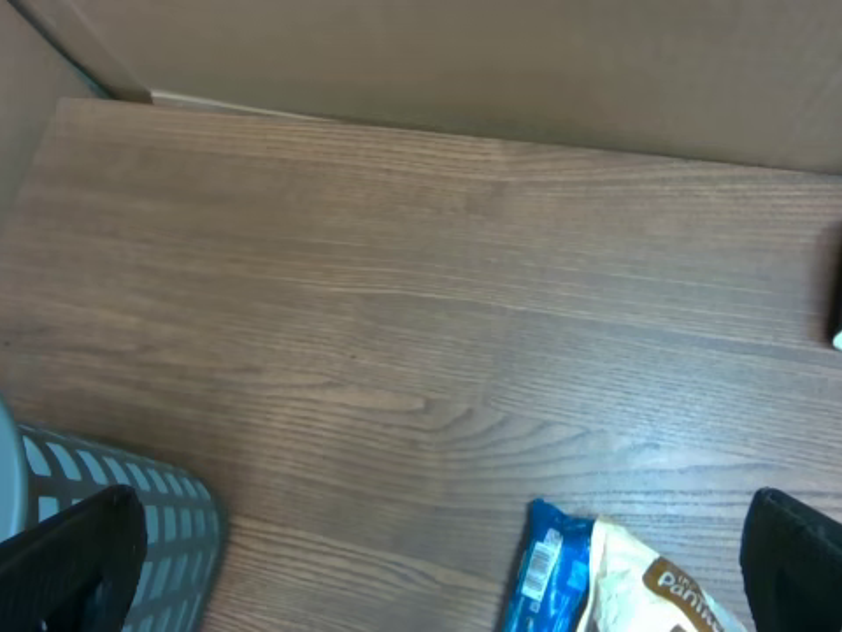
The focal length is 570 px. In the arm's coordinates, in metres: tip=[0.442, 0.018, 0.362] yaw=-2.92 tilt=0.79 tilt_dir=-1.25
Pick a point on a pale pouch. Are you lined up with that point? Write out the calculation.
Pale pouch: at (648, 597)
Where the gripper would land, going straight down: (479, 514)
Gap right in the picture: about 0.114 m
Gap up in the picture: about -0.052 m
Picture right, in the arm's axes = (cos(yaw), sin(yaw)) = (cos(-2.92), sin(-2.92)) = (-0.976, -0.220)
Picture up, in the arm's axes = (-sin(yaw), cos(yaw)) = (0.220, -0.976)
Move = gap right * picture right + gap up * picture up = 0.114 * (-0.976, -0.220) + (-0.052) * (0.220, -0.976) = (-0.123, 0.026) m
Goal = tip + move = (0.442, 0.018) + (-0.123, 0.026) = (0.319, 0.044) m
Length of the move = sqrt((-0.123)^2 + 0.026^2) = 0.126 m
Lined up (within 0.02 m)? 0.126 >= 0.02, so no
